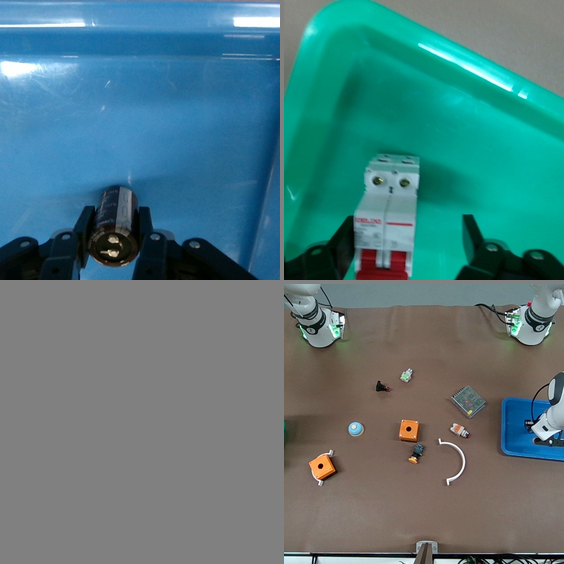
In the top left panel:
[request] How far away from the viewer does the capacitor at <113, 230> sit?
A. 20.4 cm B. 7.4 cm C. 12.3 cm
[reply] C
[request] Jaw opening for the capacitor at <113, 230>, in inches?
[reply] 1.0 in
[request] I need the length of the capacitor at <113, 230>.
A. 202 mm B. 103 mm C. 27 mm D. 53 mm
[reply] D
